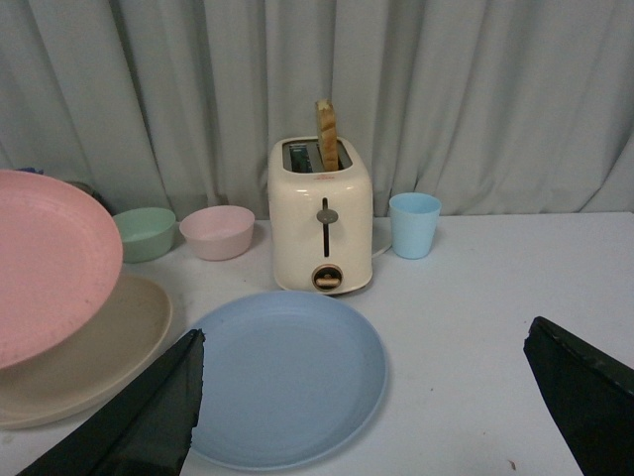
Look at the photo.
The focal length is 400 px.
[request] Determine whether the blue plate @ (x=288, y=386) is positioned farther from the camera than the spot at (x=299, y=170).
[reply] No
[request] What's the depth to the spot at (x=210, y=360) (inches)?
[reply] About 17.3 in
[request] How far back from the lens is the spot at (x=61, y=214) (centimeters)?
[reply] About 43.9 cm
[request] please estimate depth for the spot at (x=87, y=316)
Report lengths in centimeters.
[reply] About 38.2 cm
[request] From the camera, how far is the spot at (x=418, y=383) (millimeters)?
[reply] About 413 mm
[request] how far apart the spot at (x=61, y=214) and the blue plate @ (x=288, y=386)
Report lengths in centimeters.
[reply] About 31.6 cm
